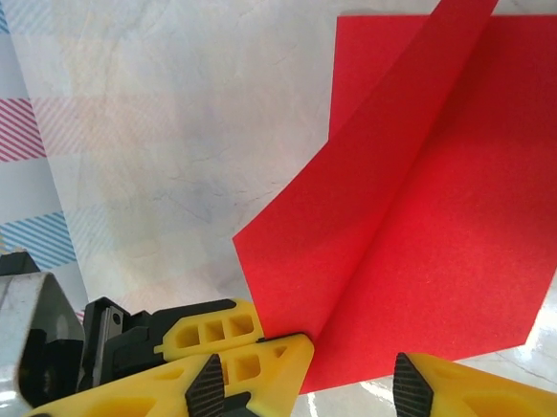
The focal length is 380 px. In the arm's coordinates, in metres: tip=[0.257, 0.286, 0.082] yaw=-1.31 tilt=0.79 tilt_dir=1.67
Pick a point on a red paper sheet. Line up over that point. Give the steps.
Red paper sheet: pixel (450, 281)
Going straight down, the gripper lands at: (440, 278)
Offset right in the image ≈ 0.003 m
Offset up in the image ≈ -0.001 m
Image right, in the arm's axes = (cos(yaw), sin(yaw)) = (cos(-1.31), sin(-1.31)) = (0.258, -0.966)
Image up, in the arm's axes = (-sin(yaw), cos(yaw)) = (0.966, 0.258)
Move = offset right * image right + offset up * image up = 0.003 * (0.258, -0.966) + (-0.001) * (0.966, 0.258) = (0.000, -0.003) m
Goal = tip + move = (0.257, 0.286) + (0.000, -0.003) = (0.257, 0.283) m
Distance to move = sqrt(0.000^2 + (-0.003)^2) = 0.003 m
Lined up before the move (within 0.02 m)? 0.003 < 0.02, so yes
